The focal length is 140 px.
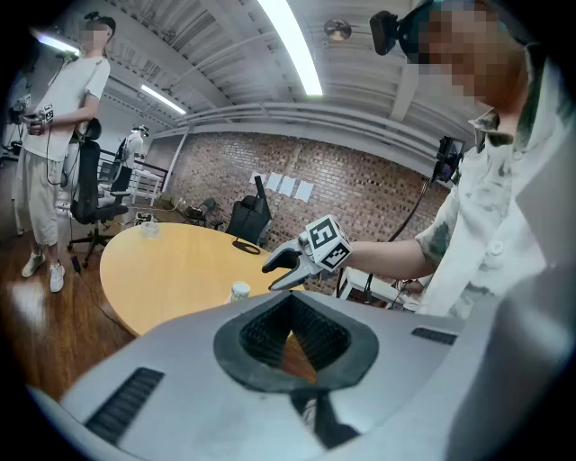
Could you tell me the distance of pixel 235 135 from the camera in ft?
8.083

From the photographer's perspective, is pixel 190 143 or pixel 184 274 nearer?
pixel 184 274

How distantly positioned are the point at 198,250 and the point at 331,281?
1.683m

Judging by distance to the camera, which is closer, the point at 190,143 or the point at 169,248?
the point at 169,248

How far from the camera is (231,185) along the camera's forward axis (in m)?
2.408

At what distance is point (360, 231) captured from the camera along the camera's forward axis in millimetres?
1680

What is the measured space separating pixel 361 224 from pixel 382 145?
48.80 inches

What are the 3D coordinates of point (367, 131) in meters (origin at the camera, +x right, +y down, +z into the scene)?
(1.076, -1.333, 1.475)

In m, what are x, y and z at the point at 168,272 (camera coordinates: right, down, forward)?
(-0.433, 0.160, 0.383)

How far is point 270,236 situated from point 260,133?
1949 mm

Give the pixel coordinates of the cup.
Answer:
[240,291]

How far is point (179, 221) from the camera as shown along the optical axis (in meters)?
2.538

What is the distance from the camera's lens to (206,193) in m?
2.646

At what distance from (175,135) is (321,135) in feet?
16.150

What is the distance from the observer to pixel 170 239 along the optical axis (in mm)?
583

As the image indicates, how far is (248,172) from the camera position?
2.287 m

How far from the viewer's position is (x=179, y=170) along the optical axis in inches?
125.25

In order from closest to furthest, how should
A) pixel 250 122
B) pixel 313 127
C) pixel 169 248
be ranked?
1. pixel 169 248
2. pixel 313 127
3. pixel 250 122
